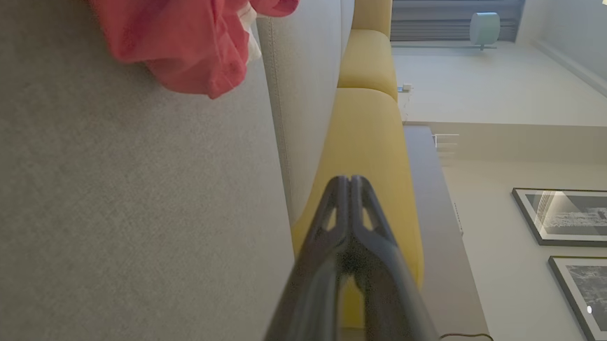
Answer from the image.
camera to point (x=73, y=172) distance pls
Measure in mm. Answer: 158 millimeters
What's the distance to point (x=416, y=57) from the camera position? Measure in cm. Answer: 269.1 centimeters
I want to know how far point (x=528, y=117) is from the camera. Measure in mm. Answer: 1853 millimeters
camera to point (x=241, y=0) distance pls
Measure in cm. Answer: 14.3 centimeters
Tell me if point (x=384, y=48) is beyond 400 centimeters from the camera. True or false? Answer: false
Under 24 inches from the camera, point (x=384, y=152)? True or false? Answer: false
